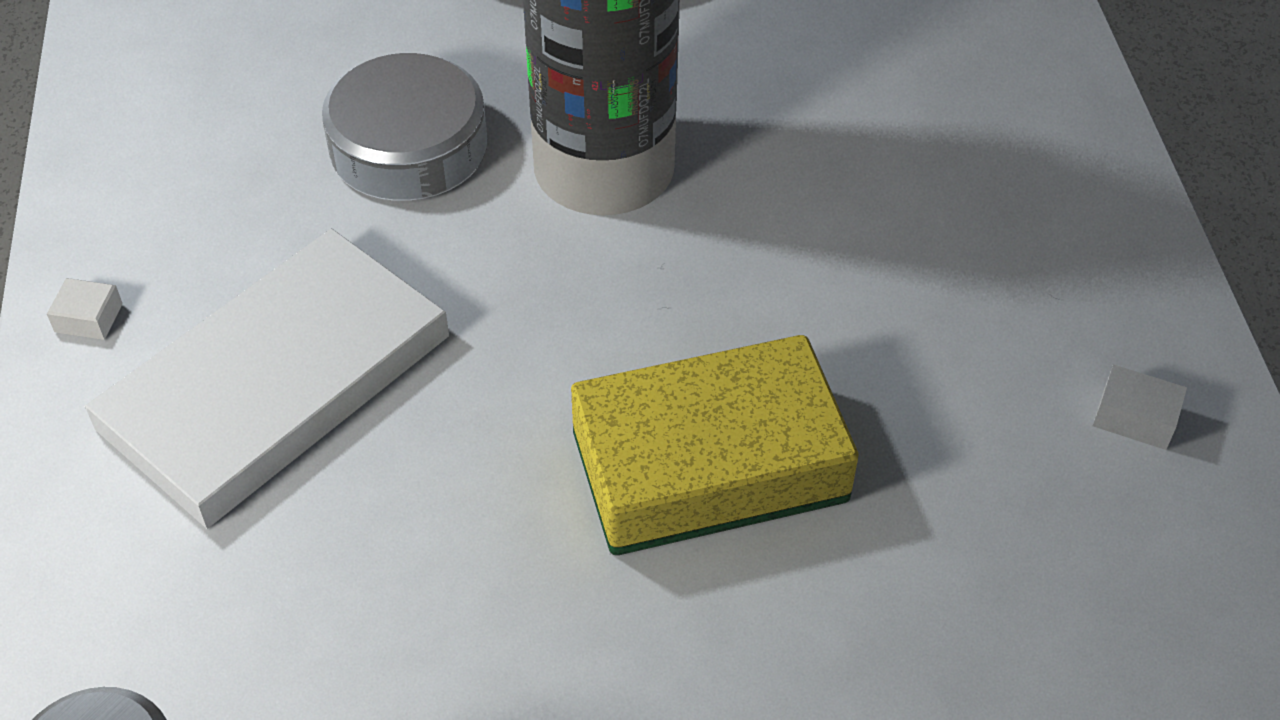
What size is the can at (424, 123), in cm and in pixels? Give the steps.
Physical size ≈ 8.3 cm
Edge pixels: (326, 138), (484, 115)
Size in pixels = √((484 - 326)² + (138 - 115)²) = 160 px
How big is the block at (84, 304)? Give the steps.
Physical size ≈ 2.7 cm
Edge pixels: (80, 335), (88, 281)
Size in pixels = √((88 - 80)² + (335 - 281)²) = 55 px
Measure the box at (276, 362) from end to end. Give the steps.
Physical size ≈ 15.3 cm
Edge pixels: (142, 470), (390, 272)
Size in pixels = √((390 - 142)² + (470 - 272)²) = 317 px
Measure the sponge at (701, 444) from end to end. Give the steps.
Physical size ≈ 11.7 cm
Edge pixels: (585, 471), (840, 412)
Size in pixels = √((840 - 585)² + (471 - 412)²) = 262 px
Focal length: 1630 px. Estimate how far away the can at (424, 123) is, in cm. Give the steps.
Distance from the camera = focal length × physical size / size in pixels = 1630 × 8.3 / 160 = 84.6 cm
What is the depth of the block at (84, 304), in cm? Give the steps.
Distance from the camera = focal length × physical size / size in pixels = 1630 × 2.7 / 55 = 80.0 cm
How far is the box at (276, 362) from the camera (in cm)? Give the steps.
Distance from the camera = focal length × physical size / size in pixels = 1630 × 15.3 / 317 = 78.7 cm
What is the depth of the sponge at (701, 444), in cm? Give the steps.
Distance from the camera = focal length × physical size / size in pixels = 1630 × 11.7 / 262 = 72.8 cm
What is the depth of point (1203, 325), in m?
0.812
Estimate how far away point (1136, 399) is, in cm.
76.0
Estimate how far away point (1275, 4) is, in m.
1.955
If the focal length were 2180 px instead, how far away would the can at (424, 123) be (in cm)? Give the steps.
Distance from the camera = focal length × physical size / size in pixels = 2180 × 8.3 / 160 = 113.1 cm
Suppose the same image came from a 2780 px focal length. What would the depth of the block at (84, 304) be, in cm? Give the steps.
Distance from the camera = focal length × physical size / size in pixels = 2780 × 2.7 / 55 = 136.5 cm
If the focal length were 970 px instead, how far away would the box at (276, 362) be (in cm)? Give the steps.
Distance from the camera = focal length × physical size / size in pixels = 970 × 15.3 / 317 = 46.8 cm
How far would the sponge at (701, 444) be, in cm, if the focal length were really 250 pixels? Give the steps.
Distance from the camera = focal length × physical size / size in pixels = 250 × 11.7 / 262 = 11.2 cm
